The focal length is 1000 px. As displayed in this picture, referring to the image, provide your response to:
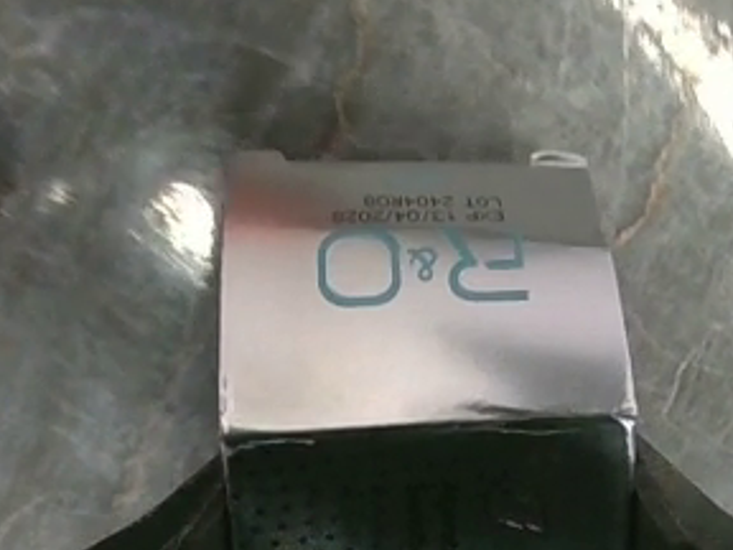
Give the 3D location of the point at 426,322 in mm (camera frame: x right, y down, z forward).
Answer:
(7, 5, 112)

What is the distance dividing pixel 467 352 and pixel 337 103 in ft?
0.165

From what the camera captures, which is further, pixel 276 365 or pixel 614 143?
pixel 614 143

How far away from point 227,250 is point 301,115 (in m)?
0.035

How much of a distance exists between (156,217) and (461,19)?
53 mm

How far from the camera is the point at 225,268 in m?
0.116

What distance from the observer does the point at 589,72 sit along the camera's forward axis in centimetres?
14.3

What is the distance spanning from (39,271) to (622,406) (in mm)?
90

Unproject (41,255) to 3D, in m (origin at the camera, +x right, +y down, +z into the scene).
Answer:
(-0.048, -0.003, 0.152)

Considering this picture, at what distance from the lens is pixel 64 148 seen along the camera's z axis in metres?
0.148

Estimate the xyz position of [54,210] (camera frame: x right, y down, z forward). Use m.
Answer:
(-0.045, -0.009, 0.150)

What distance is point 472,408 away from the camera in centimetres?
10.7

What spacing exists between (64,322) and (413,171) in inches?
2.45

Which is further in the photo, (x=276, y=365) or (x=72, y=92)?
(x=72, y=92)

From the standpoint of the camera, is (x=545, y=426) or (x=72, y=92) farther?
(x=72, y=92)

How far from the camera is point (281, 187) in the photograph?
0.406 ft

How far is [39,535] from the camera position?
0.539 ft

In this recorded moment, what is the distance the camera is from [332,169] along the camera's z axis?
0.414 ft

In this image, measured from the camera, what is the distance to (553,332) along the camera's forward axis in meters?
0.111

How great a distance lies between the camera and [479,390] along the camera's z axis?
0.108m

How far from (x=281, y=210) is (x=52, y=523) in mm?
76
